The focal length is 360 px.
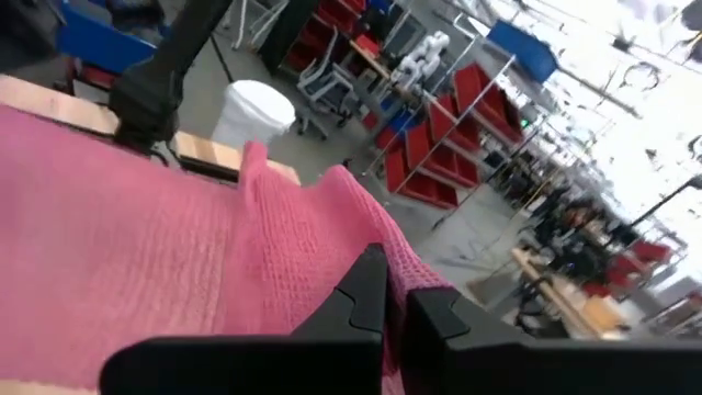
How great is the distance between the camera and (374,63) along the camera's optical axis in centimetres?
368.3

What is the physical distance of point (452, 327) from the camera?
6.1 cm

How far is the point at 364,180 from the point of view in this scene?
3511mm

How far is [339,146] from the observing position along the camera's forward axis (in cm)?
392.8

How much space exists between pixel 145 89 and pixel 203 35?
11.0 cm

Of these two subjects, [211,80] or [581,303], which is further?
[211,80]

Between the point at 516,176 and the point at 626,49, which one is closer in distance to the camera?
the point at 626,49

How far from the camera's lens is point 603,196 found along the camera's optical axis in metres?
4.16

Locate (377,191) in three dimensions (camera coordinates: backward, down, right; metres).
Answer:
(-3.390, -0.080, 0.238)

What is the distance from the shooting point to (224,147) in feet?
2.58

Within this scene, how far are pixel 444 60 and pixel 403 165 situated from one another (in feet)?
3.31

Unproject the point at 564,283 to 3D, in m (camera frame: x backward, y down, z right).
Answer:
(-2.344, 0.556, 1.404)

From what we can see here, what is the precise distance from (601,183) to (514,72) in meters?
2.23

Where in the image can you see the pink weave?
[166,262]

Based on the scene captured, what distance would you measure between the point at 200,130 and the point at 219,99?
2.018 feet

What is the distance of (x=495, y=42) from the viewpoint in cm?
288.2

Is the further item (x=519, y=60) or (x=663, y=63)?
(x=663, y=63)

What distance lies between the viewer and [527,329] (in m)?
2.38
